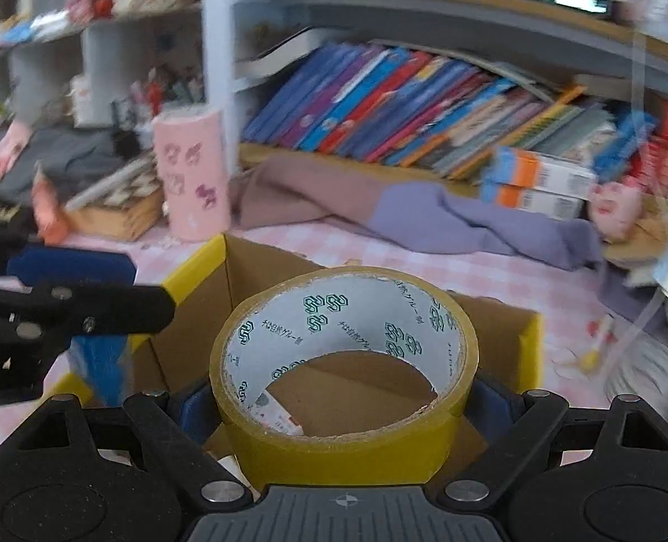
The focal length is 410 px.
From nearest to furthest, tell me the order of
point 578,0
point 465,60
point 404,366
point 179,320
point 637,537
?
point 637,537
point 179,320
point 404,366
point 578,0
point 465,60

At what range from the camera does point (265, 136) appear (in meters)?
0.691

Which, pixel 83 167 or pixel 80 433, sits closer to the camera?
pixel 80 433

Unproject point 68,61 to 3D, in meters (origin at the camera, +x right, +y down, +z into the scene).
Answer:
(-0.821, -0.644, 0.972)

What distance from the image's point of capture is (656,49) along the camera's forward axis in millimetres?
331

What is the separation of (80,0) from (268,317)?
96.0cm

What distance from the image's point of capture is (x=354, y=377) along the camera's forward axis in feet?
1.111

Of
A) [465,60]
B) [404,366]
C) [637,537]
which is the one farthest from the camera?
[465,60]

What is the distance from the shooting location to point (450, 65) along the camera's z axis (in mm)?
528

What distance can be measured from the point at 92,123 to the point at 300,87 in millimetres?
540

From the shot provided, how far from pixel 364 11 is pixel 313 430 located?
696mm

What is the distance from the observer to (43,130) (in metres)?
0.717

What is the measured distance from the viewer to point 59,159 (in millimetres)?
581

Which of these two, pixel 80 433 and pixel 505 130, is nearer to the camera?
pixel 80 433

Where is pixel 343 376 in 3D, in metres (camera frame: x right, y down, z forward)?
(0.008, 0.089, 0.344)

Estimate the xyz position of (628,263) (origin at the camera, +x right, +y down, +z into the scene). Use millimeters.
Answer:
(374, -10, 435)

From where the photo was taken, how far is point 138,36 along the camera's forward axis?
809mm

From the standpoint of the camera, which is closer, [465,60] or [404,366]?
[404,366]

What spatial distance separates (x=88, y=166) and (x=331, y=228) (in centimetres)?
43.1

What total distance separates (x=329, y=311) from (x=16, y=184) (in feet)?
2.461

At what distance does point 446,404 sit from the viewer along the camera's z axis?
9.6cm

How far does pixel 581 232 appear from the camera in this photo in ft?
1.578

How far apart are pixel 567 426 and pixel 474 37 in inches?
27.59
